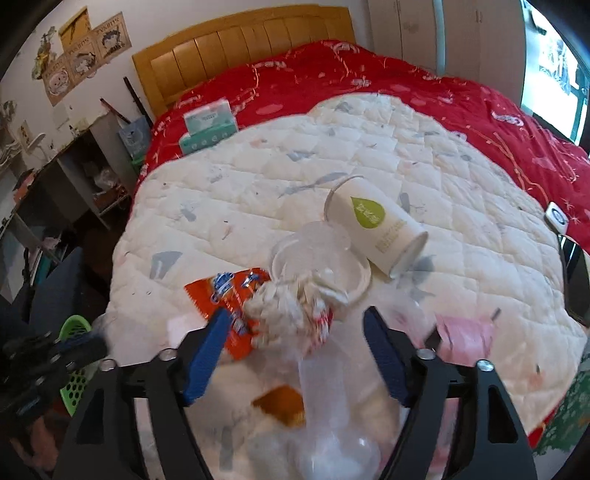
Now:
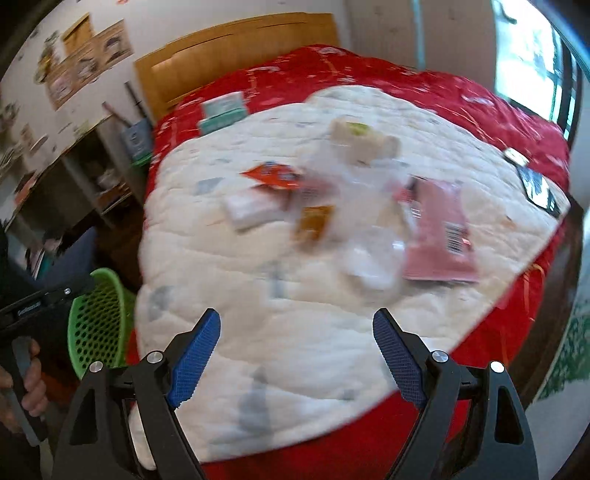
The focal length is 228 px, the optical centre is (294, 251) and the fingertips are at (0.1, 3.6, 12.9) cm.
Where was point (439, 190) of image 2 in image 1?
[463, 357]
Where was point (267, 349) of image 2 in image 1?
out of view
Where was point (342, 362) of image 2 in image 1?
out of view
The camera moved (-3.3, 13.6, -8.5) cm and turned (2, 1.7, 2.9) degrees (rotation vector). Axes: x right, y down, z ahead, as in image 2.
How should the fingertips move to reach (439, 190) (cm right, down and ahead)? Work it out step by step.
Same point in image 1: (463, 357)
Lens distortion: too large to triangulate
Estimated depth: about 19.4 cm
Right of the camera: about 15.0 cm
Down from the camera: about -6.3 cm
Offset = (right, down, depth) - fingertips = (15.0, -6.3, 19.4) - (0.1, 3.6, 12.9) = (14.9, -9.9, 6.5) cm
Would the fingertips close on that exact spot? no
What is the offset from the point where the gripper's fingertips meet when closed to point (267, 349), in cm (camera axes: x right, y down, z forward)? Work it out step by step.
Same point in image 1: out of view, so can't triangulate
Estimated depth: about 15.5 cm
Right of the camera: about -1.9 cm
Down from the camera: about 7.1 cm
Offset = (right, down, depth) - fingertips = (-1.9, 7.1, 15.5) - (0.1, 3.6, 12.9) = (-2.0, 3.5, 2.6) cm
Would the fingertips close on that exact spot? no
